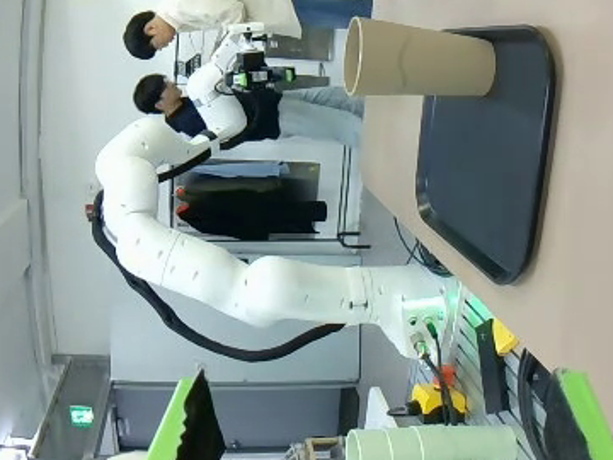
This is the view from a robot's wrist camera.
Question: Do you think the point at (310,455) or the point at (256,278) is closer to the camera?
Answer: The closer one is the point at (256,278).

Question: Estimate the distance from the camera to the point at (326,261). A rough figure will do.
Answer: About 4.7 m from the camera.

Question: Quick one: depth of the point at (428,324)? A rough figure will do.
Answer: Depth: 1.1 m.

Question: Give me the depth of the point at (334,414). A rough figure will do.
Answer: It's about 5.2 m away.

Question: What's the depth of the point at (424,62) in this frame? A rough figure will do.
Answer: 0.6 m, roughly.

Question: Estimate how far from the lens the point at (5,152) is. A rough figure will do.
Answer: 3.7 m, roughly.

